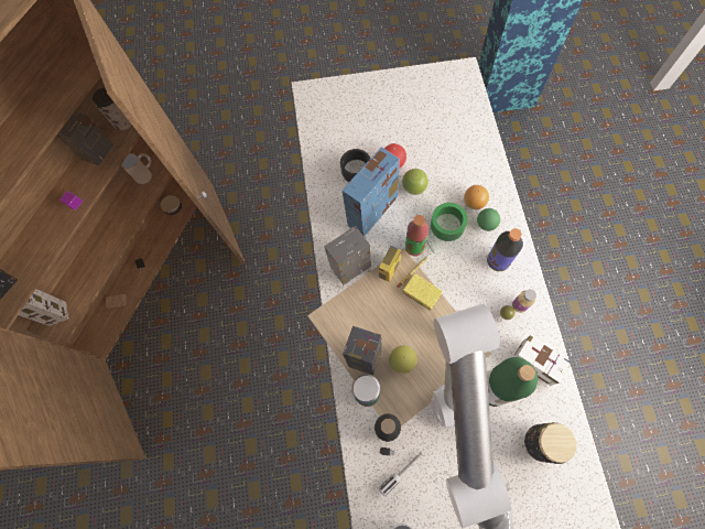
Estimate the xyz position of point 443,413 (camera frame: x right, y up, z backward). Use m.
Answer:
(0.208, -0.341, -1.083)

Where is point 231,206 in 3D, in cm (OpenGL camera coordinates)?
(-54.4, 26.3, -222.6)

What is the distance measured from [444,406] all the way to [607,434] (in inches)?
43.09

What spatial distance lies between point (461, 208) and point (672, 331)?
124.1cm

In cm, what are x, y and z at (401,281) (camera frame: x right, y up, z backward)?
(13.7, -4.7, -132.5)

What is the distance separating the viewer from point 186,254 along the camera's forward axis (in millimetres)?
2157

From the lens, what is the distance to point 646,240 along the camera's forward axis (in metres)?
2.047

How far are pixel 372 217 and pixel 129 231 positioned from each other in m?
1.056

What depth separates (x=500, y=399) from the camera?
3.486 feet

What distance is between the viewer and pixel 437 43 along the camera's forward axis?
2494 millimetres

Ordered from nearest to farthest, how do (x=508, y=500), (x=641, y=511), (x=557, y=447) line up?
1. (x=508, y=500)
2. (x=557, y=447)
3. (x=641, y=511)

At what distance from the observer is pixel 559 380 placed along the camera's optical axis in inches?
45.16

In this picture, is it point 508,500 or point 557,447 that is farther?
point 557,447

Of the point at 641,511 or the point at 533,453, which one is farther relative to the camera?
the point at 641,511

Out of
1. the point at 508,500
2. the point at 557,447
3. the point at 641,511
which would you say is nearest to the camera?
the point at 508,500

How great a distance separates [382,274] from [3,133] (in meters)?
1.127

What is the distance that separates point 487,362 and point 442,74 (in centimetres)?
95.2

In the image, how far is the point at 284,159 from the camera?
7.540ft

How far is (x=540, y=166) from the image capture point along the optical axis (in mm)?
2206

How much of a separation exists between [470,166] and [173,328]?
1371 millimetres

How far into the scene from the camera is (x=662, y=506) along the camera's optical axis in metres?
1.689

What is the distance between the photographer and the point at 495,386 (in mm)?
1030
